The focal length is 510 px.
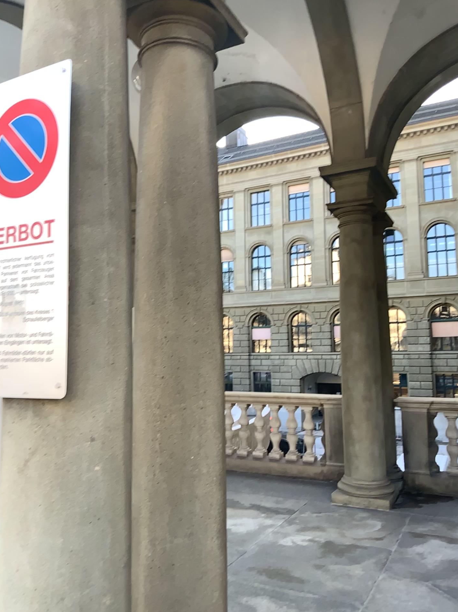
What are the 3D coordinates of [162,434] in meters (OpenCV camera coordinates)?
(-0.27, 0.52, 2.09)

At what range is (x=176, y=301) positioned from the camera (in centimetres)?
217

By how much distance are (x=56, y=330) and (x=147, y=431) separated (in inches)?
29.5

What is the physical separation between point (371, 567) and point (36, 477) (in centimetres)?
297

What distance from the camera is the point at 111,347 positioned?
169cm

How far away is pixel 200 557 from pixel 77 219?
144 centimetres

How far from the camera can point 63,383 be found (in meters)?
1.48

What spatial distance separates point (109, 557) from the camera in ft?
5.18

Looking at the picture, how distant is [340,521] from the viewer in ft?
15.1

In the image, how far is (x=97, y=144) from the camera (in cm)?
166

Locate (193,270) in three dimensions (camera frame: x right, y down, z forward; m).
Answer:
(-0.15, -0.15, 2.22)

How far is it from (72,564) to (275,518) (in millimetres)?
3525

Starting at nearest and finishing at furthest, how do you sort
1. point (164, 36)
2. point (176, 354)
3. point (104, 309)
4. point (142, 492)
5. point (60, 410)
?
point (60, 410)
point (104, 309)
point (142, 492)
point (176, 354)
point (164, 36)

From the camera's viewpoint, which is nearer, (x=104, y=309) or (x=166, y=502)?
(x=104, y=309)

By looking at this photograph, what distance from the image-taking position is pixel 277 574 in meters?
3.55

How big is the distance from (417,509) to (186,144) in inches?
170

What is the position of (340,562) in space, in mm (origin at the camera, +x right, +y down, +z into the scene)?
(804, 1848, 3721)

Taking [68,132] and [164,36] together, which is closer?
[68,132]

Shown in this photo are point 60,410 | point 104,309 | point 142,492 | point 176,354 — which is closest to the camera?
point 60,410

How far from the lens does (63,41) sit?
1660mm

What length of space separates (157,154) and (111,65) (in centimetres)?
52

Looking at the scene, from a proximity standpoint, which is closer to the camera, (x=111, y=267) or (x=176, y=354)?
(x=111, y=267)

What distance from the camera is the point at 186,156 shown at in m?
2.26
